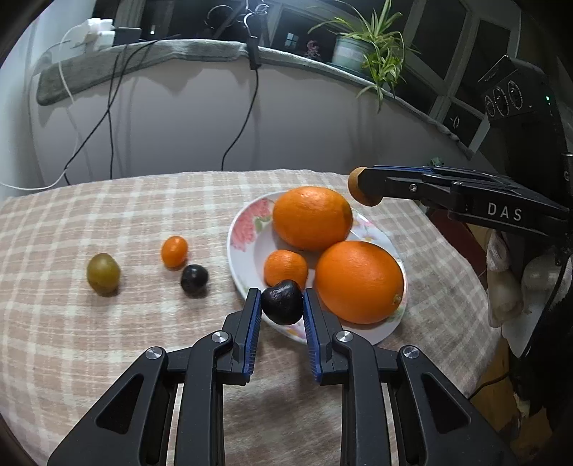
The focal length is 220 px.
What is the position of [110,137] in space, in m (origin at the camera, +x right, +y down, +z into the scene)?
(-0.308, -0.181, 0.274)

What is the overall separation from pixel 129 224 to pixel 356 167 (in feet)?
1.924

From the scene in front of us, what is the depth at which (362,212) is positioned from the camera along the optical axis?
1.059 ft

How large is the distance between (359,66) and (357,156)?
25.9cm

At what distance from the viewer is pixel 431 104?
1.315 meters

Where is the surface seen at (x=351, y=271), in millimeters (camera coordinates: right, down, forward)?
(48, 23, 146)

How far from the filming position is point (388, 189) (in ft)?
0.407

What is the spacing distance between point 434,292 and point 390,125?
489mm

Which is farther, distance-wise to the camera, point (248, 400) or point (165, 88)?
point (165, 88)

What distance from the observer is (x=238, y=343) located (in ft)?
0.245

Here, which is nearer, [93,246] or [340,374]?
[340,374]

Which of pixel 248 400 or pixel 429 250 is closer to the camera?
pixel 248 400

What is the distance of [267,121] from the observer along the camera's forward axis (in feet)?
1.372

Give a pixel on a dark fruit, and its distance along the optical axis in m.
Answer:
[282,302], 0.111 m

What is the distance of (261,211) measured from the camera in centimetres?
21.8

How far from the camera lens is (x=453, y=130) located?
1.477 metres

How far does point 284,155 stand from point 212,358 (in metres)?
0.493

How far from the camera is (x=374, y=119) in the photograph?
483 millimetres
